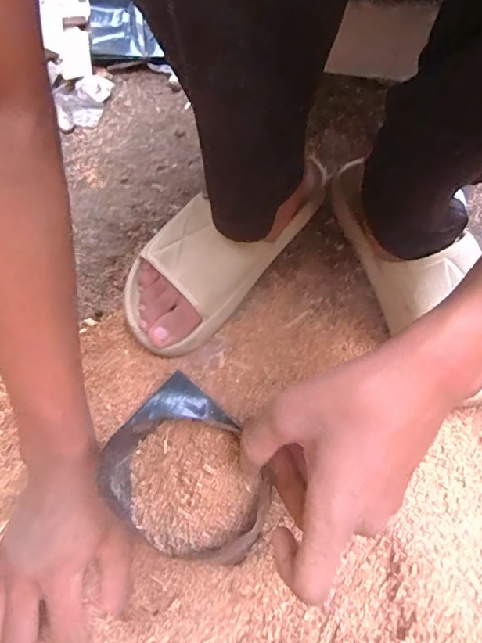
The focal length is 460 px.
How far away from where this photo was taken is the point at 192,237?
0.43m

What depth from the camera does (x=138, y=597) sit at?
0.34m

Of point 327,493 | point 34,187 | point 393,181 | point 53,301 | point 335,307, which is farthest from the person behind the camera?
point 335,307

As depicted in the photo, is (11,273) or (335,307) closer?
(11,273)

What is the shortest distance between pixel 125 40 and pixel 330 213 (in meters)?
0.36

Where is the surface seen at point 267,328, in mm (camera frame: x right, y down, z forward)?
(27, 7, 456)

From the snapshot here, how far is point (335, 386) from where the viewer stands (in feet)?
0.78

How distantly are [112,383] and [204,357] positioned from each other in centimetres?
9.1

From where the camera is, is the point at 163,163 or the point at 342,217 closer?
the point at 342,217

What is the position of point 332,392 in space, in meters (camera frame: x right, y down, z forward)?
(0.047, 0.037, 0.237)

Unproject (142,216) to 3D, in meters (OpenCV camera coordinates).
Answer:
(-0.111, -0.119, 0.517)

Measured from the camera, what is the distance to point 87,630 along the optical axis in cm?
30.5

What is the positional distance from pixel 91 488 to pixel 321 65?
34.5 cm

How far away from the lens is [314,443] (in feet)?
0.77

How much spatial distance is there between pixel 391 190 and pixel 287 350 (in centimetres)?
17.8

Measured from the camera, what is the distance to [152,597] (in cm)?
33.6

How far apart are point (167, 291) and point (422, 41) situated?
316 millimetres

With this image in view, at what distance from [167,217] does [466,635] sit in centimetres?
45.0

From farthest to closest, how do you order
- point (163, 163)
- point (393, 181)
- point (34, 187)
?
point (163, 163) > point (393, 181) > point (34, 187)

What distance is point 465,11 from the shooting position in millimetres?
376

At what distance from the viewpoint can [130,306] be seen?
44.1cm

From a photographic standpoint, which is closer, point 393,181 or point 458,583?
point 458,583

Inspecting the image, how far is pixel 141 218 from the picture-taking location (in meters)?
0.52
